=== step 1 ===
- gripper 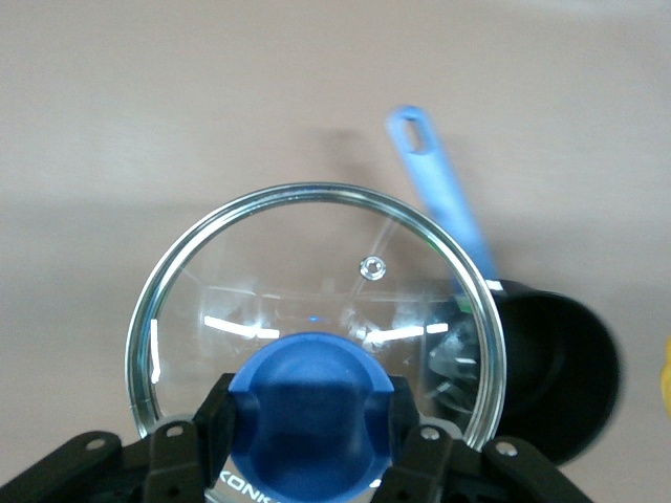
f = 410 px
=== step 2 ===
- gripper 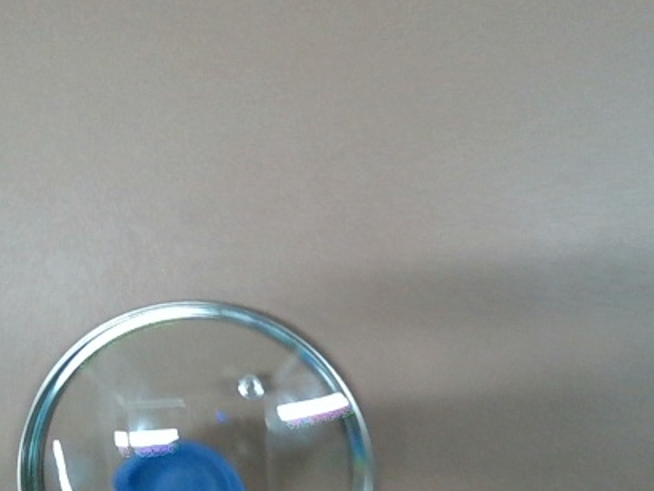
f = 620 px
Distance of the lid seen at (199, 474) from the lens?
That's 23.4 centimeters.
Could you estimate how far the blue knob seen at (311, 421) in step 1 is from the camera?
Depth: 13.7 centimeters.
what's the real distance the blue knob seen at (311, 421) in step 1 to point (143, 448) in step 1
Approximately 5.1 centimeters.
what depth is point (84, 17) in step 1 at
37.1 centimeters or so.
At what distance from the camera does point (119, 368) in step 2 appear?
Point (119, 368) in step 2 sits about 28.7 centimeters away.
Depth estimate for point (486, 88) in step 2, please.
Looks like 31.3 centimeters.
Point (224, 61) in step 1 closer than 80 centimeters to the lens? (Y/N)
Y
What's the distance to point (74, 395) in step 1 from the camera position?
Roughly 42.2 centimeters.
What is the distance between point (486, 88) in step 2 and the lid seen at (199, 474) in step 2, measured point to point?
Close to 22.2 centimeters.
